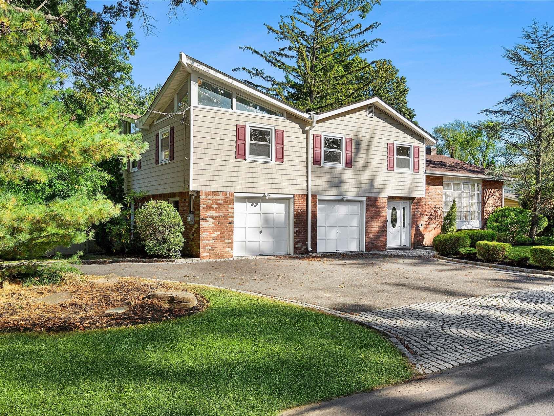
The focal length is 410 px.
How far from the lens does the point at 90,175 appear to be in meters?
18.4

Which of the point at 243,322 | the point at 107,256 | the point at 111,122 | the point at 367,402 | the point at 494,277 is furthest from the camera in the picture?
the point at 107,256

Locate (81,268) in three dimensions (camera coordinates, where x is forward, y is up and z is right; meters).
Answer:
(12.52, -1.79, -5.79)

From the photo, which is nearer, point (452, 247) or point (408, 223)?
point (452, 247)

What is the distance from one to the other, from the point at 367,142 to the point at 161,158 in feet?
29.3

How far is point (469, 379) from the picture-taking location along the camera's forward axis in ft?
15.0

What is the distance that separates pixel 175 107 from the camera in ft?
53.1

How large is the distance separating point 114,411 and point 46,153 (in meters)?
5.36

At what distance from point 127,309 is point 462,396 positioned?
510 cm

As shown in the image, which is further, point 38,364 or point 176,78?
point 176,78

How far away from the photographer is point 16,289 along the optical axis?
8.20 metres

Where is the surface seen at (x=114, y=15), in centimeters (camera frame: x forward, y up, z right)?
(1334, 609, -514)

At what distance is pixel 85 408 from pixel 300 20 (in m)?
30.3

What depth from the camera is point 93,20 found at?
46.8ft

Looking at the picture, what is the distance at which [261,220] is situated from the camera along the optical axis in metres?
16.0

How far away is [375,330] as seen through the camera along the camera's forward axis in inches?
246

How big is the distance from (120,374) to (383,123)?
1690cm

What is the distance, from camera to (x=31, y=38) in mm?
6924

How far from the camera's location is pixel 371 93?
36.6 meters

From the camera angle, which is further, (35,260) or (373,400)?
(35,260)

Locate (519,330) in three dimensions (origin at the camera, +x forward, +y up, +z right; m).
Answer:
(6.41, -1.93, 3.81)

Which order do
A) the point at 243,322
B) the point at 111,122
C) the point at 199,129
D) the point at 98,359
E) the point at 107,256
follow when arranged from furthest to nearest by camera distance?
the point at 107,256 > the point at 199,129 > the point at 111,122 > the point at 243,322 > the point at 98,359

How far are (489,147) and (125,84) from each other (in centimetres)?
4984
